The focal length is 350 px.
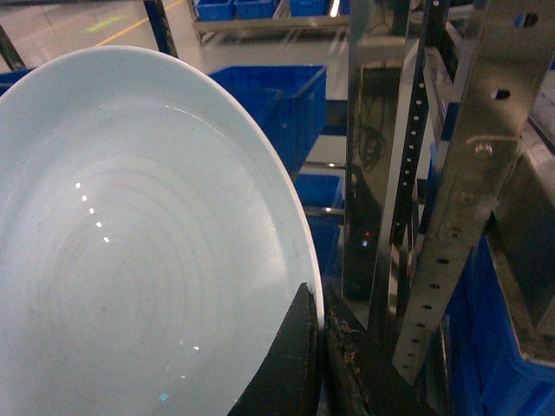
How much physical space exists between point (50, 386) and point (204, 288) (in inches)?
3.00

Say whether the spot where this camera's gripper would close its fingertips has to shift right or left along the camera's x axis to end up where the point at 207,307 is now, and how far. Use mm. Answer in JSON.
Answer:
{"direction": "left", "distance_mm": 35}

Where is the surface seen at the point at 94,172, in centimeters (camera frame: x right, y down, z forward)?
(-7.6, -1.7, 14.0)

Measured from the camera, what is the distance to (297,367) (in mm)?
68

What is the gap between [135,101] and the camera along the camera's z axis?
0.415ft

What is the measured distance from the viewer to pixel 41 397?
0.132 metres

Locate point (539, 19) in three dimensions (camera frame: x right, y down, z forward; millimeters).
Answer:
(156, -119, 210)

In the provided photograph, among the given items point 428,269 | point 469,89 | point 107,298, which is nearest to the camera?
point 107,298

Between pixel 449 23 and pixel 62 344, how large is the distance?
1.010m

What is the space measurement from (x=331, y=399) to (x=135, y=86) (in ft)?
0.384

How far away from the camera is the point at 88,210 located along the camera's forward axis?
0.140 metres

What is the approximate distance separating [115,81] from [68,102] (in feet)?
0.080

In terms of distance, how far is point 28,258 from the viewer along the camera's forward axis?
0.471 ft

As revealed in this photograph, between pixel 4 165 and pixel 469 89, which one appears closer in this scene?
pixel 4 165

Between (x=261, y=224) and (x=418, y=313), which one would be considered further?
(x=418, y=313)

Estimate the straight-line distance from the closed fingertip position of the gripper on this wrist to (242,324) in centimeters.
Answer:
2.8

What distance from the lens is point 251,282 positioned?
0.112m

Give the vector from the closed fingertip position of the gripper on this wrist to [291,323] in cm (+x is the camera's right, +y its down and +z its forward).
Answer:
(-0.7, 0.2, -2.2)

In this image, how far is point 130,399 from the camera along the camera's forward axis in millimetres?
124

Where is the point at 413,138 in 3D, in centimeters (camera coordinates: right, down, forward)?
(36.4, -21.6, 97.2)

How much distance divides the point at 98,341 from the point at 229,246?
69 millimetres

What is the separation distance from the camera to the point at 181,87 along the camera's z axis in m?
0.111

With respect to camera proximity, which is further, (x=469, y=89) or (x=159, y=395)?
(x=469, y=89)

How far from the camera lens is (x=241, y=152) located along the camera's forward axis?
10.9 centimetres

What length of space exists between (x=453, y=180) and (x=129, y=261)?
0.929 ft

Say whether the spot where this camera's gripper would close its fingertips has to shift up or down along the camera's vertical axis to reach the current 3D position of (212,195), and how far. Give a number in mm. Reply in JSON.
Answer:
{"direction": "up", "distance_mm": 29}

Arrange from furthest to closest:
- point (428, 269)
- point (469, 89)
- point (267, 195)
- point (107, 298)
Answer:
point (428, 269) → point (469, 89) → point (107, 298) → point (267, 195)
